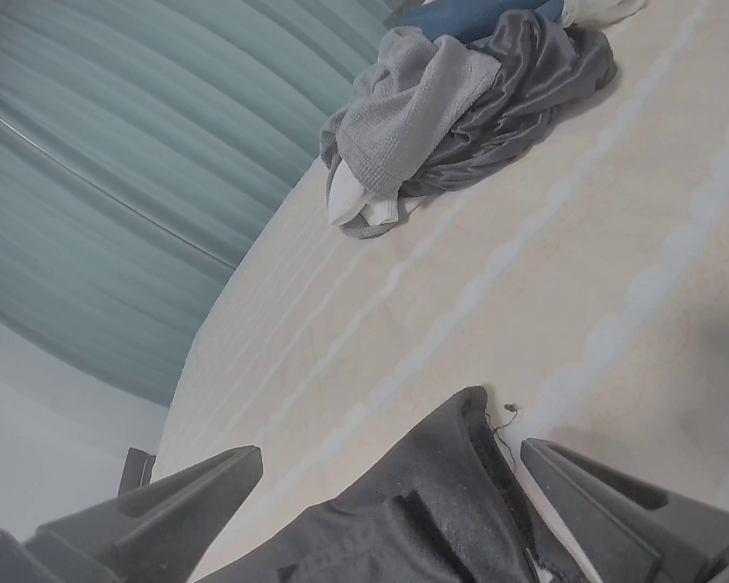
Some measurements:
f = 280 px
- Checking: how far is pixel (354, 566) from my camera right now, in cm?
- 11.9cm
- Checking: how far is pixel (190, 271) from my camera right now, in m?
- 1.575m
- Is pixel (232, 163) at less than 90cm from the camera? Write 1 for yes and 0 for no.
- 0
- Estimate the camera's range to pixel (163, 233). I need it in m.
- 1.420m
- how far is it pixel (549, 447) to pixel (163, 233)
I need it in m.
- 1.846m
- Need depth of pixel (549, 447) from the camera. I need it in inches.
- 2.8in
